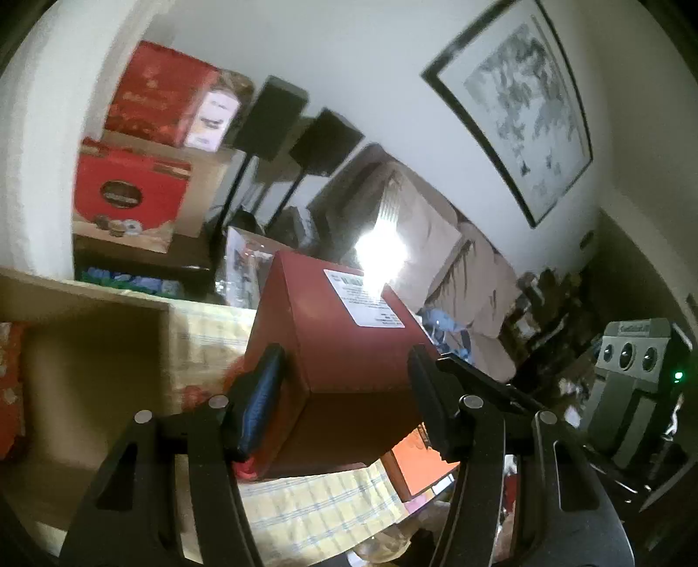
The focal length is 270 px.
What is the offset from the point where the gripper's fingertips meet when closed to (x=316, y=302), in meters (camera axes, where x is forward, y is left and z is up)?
(0.014, 0.016, 0.023)

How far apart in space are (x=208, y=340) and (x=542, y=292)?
3.05 meters

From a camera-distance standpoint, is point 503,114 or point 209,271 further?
point 503,114

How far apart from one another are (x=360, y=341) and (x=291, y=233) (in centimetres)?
101.7

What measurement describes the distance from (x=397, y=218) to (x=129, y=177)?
904 millimetres

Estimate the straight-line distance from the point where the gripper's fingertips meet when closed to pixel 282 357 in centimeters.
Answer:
3.3

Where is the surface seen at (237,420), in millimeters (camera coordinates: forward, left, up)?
(70, 34, -43)

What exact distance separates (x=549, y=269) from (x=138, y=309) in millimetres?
3493

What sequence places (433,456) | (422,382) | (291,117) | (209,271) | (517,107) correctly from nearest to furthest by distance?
(422,382)
(433,456)
(291,117)
(209,271)
(517,107)

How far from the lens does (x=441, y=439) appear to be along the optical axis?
0.07 meters

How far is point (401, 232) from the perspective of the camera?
1.05 m

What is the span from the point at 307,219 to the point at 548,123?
1.60 metres

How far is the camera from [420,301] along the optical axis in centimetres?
128.3

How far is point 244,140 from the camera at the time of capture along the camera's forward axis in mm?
640

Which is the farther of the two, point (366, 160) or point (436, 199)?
point (436, 199)

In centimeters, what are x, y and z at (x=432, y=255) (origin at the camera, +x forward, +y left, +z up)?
(121.1, -39.8, 12.0)

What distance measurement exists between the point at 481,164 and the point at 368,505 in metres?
1.53

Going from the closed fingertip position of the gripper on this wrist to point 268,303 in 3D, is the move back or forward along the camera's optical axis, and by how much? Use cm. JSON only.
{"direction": "forward", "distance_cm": 3.7}

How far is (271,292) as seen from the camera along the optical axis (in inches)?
6.67

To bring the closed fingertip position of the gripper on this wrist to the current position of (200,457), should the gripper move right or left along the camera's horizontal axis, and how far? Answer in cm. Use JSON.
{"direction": "left", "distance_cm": 3.7}

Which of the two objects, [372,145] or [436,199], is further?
[436,199]

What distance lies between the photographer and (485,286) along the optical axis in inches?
63.12

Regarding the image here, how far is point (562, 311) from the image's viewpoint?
9.074ft

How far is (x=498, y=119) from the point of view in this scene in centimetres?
105.4

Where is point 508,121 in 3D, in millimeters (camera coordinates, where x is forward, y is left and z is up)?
(1075, -875, 861)

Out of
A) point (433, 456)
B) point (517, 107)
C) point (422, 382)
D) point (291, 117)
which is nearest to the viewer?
point (422, 382)

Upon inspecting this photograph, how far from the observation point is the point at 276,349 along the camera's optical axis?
11.3 cm
